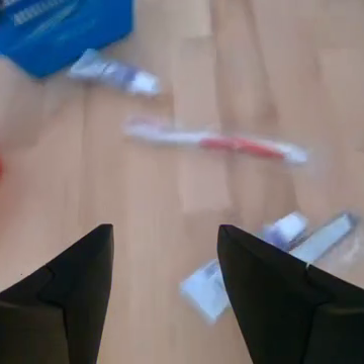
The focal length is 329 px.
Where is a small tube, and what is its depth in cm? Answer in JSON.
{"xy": [113, 74], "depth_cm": 32.0}
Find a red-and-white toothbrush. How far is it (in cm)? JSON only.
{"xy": [217, 144], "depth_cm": 28.9}
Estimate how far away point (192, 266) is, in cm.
25.7
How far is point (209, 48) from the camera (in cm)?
33.0
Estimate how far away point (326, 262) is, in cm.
23.3
